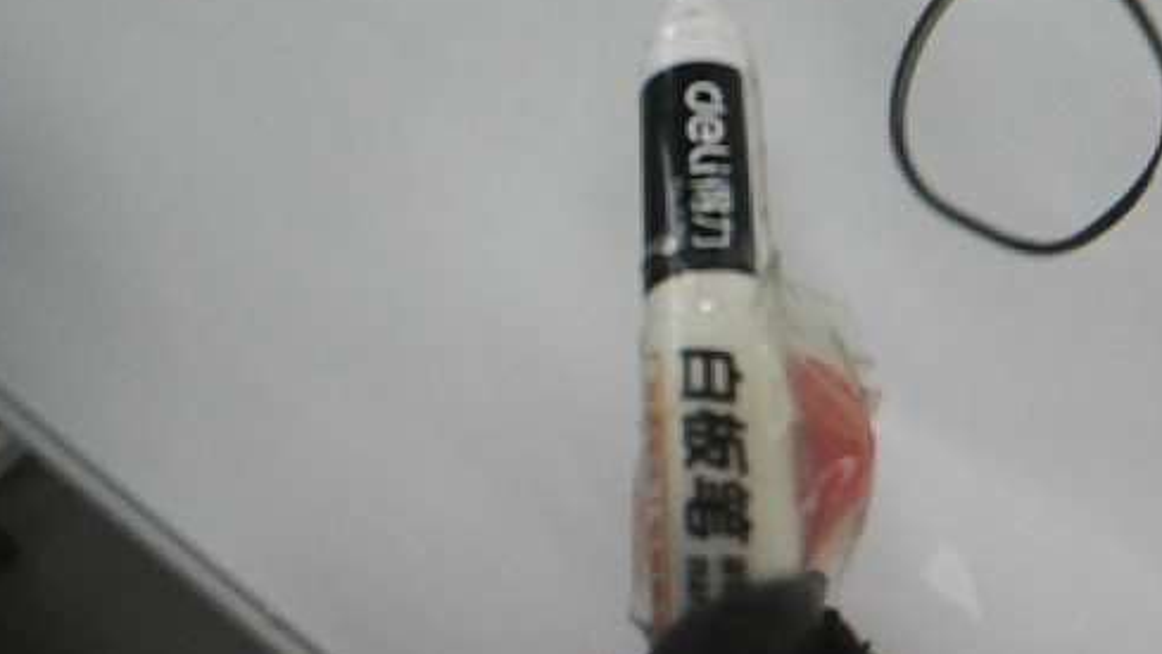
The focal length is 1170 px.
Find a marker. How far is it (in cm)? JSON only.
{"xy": [716, 500], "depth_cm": 11.8}
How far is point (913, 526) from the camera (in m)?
0.25
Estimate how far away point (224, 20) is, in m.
0.30
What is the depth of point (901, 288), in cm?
24.5
